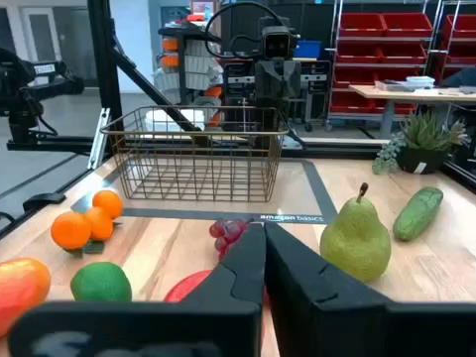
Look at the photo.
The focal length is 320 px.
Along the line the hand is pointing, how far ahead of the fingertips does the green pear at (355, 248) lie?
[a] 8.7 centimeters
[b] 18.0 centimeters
b
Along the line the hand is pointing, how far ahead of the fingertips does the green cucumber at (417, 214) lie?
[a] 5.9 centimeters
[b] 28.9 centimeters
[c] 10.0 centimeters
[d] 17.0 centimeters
b
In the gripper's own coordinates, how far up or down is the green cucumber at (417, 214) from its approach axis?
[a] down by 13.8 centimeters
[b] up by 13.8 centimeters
a
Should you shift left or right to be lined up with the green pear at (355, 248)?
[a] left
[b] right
b
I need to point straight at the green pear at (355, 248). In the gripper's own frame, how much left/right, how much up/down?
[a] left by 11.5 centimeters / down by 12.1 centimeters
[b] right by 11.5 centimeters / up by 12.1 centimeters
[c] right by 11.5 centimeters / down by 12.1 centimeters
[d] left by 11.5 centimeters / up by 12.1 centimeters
c
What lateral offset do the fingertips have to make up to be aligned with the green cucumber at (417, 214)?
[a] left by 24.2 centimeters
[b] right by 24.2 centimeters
b
